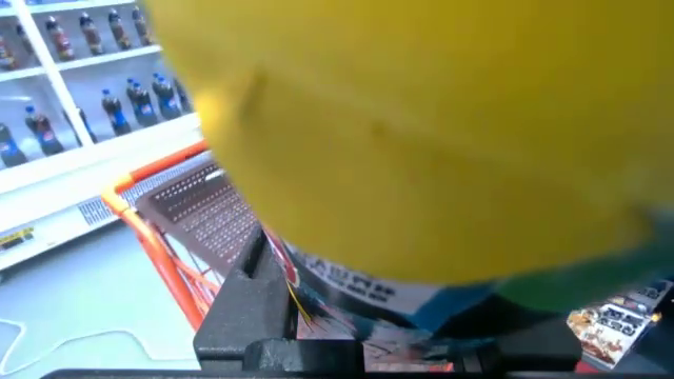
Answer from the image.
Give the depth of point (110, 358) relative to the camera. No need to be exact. 1.3 m
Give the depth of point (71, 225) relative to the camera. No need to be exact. 1.6 m
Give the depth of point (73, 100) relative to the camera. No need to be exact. 1.5 m
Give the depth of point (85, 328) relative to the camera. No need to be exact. 1.4 m
